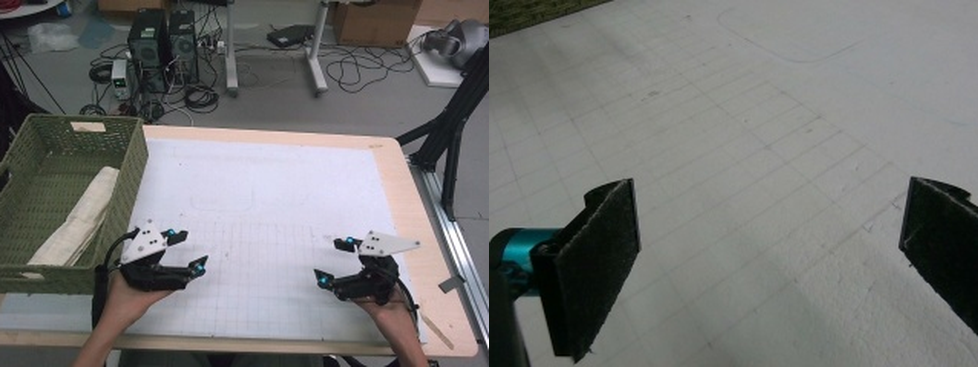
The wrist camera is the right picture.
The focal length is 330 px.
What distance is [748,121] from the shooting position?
0.233 m

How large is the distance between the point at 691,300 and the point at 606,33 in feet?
1.017

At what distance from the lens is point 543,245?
6.6 cm

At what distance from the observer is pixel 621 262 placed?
9.0 centimetres

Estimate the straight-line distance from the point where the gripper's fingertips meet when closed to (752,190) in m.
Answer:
0.079

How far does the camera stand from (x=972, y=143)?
204 mm

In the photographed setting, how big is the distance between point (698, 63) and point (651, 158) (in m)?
0.118

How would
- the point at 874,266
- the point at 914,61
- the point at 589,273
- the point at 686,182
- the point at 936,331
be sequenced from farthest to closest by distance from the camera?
the point at 914,61, the point at 686,182, the point at 874,266, the point at 936,331, the point at 589,273

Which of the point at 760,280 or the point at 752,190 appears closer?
the point at 760,280

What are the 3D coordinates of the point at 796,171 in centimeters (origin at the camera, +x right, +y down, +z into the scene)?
(3.8, -0.7, 19.8)

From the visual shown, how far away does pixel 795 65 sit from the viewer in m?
0.278

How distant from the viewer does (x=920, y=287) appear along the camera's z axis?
0.481 ft

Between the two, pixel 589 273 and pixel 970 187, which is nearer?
pixel 589 273

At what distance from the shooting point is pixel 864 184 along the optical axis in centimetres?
18.8

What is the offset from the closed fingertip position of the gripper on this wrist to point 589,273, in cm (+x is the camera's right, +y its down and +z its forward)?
(-4.1, 1.3, -4.0)

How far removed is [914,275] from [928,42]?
0.234 m

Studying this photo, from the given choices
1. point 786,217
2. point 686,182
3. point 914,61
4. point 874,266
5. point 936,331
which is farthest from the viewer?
point 914,61

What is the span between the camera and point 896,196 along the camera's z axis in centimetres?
18.1

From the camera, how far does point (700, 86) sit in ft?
0.877

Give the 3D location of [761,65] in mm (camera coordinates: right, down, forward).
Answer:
(24, -101, 282)

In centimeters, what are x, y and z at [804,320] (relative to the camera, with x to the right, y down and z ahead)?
(3.0, 5.9, 14.2)

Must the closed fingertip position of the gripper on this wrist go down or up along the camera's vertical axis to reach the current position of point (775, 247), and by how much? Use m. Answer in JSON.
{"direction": "down", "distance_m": 0.025}

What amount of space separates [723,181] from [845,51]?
178 millimetres

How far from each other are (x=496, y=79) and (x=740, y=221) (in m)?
0.277

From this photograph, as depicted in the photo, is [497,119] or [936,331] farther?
[497,119]

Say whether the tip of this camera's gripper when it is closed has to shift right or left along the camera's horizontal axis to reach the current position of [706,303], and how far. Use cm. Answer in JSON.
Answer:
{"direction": "left", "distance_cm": 2.1}
